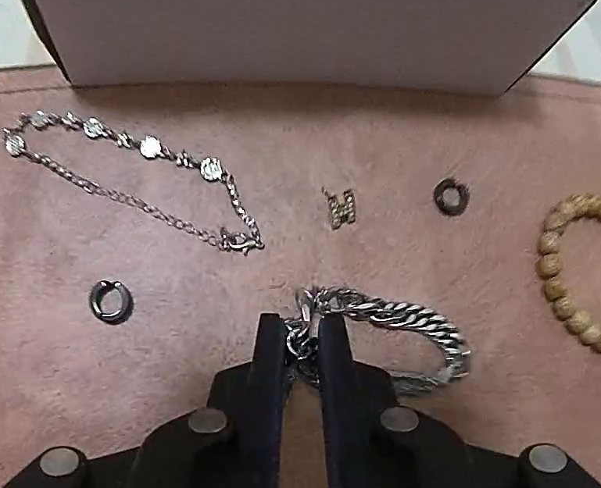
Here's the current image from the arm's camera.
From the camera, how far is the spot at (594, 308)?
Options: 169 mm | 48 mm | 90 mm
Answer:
169 mm
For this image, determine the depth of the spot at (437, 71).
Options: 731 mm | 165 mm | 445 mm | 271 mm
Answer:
165 mm
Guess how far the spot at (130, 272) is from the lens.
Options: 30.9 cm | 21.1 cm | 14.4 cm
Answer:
14.4 cm
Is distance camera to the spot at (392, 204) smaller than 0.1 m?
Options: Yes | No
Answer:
No
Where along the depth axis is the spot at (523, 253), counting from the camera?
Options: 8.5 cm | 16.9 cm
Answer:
16.9 cm
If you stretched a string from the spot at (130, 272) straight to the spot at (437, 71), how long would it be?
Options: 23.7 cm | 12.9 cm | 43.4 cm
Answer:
12.9 cm
